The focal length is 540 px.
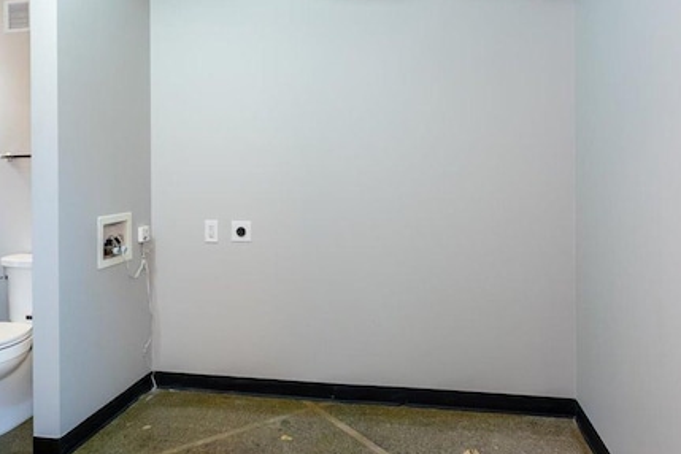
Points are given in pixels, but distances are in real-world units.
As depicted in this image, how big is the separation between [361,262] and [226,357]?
3.14 ft

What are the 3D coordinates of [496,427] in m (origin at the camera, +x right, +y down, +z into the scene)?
(0.75, 0.98, 2.75)

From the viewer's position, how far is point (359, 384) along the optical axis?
2987 millimetres

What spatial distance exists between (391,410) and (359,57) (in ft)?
6.17

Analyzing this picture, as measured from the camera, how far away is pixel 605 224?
2.36 meters

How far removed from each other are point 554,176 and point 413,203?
70 cm

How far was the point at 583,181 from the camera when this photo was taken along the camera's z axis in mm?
2683

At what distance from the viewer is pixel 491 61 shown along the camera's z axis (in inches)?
111

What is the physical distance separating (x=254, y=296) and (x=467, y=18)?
6.09ft

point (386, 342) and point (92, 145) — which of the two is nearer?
point (92, 145)

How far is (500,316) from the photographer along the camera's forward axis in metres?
2.90

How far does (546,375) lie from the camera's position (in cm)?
290

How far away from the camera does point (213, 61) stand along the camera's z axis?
2936 millimetres

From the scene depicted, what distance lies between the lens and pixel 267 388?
3032mm

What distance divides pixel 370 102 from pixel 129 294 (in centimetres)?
166

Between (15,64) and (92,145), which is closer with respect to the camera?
(92,145)

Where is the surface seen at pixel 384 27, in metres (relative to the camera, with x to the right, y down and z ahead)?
(0.23, -1.05, 2.87)

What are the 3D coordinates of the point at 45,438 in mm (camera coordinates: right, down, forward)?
(-1294, 930, 2225)

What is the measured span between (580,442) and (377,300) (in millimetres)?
1126

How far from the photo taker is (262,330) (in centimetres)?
303

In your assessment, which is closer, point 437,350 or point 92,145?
point 92,145
